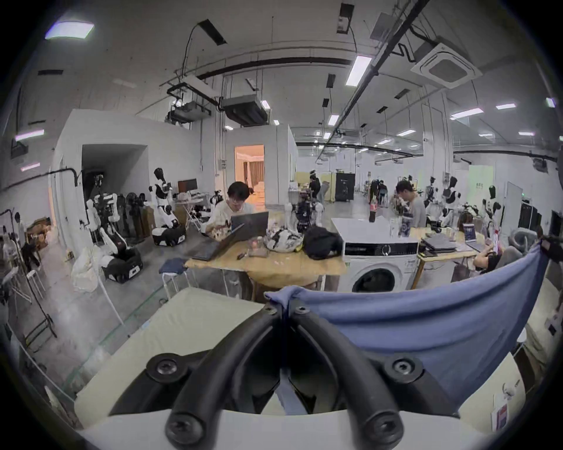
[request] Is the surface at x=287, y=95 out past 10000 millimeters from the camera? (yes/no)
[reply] No
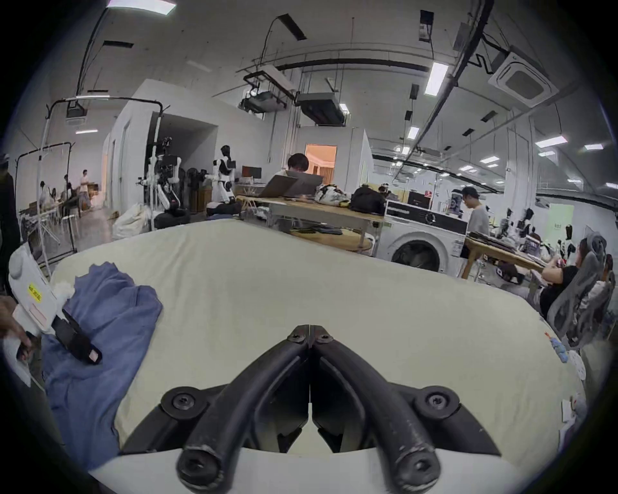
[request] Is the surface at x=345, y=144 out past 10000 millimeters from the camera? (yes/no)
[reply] No
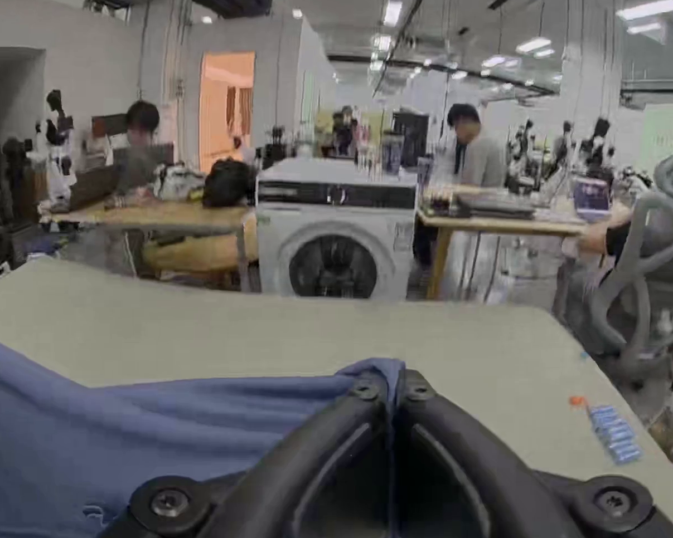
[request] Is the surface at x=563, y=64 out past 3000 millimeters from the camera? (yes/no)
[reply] Yes
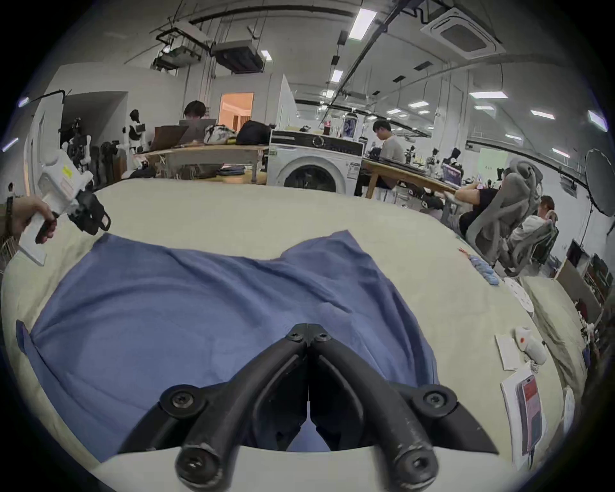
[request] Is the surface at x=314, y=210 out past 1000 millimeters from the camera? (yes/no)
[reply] No
